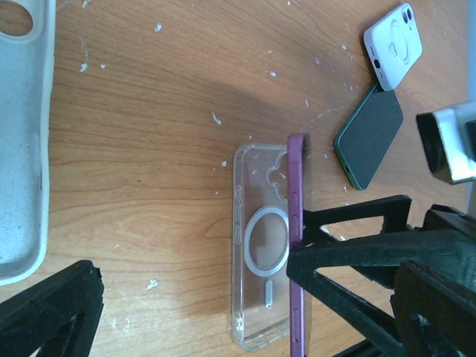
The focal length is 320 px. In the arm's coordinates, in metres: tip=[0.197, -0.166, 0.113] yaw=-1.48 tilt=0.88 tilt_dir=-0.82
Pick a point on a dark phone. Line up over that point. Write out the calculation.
Dark phone: at (364, 138)
Going straight down, the gripper lands at: (112, 235)
Error right in the image ≈ 0.264 m
Error up in the image ≈ 0.076 m
Image right, in the arm's axes = (cos(yaw), sin(yaw)) = (cos(-1.48), sin(-1.48)) = (0.091, -0.996)
Image up, in the arm's axes = (-sin(yaw), cos(yaw)) = (0.996, 0.091)
Move = error right × image right + error up × image up = 0.264 × (0.091, -0.996) + 0.076 × (0.996, 0.091) = (0.100, -0.256) m
Goal = tip + move = (0.197, -0.166) + (0.100, -0.256) = (0.297, -0.422) m
Distance to move = √(0.100² + (-0.256)²) = 0.275 m
Lined up already (within 0.02 m)? 0.275 ≥ 0.02, so no
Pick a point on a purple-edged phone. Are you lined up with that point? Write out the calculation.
Purple-edged phone: at (296, 140)
Going straight down, the gripper lands at: (112, 235)
Error right in the image ≈ 0.068 m
Error up in the image ≈ 0.051 m
Image right, in the arm's axes = (cos(yaw), sin(yaw)) = (cos(-1.48), sin(-1.48)) = (0.091, -0.996)
Image up, in the arm's axes = (-sin(yaw), cos(yaw)) = (0.996, 0.091)
Move = error right × image right + error up × image up = 0.068 × (0.091, -0.996) + 0.051 × (0.996, 0.091) = (0.057, -0.063) m
Goal = tip + move = (0.197, -0.166) + (0.057, -0.063) = (0.254, -0.229) m
Distance to move = √(0.057² + (-0.063)²) = 0.085 m
Lined up (within 0.02 m)? 0.085 ≥ 0.02, so no
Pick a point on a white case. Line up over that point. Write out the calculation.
White case: at (393, 40)
Going straight down, the gripper lands at: (112, 235)
Error right in the image ≈ 0.320 m
Error up in the image ≈ 0.200 m
Image right, in the arm's axes = (cos(yaw), sin(yaw)) = (cos(-1.48), sin(-1.48)) = (0.091, -0.996)
Image up, in the arm's axes = (-sin(yaw), cos(yaw)) = (0.996, 0.091)
Move = error right × image right + error up × image up = 0.320 × (0.091, -0.996) + 0.200 × (0.996, 0.091) = (0.228, -0.301) m
Goal = tip + move = (0.197, -0.166) + (0.228, -0.301) = (0.425, -0.467) m
Distance to move = √(0.228² + (-0.301)²) = 0.378 m
Lined up already (within 0.02 m)? 0.378 ≥ 0.02, so no
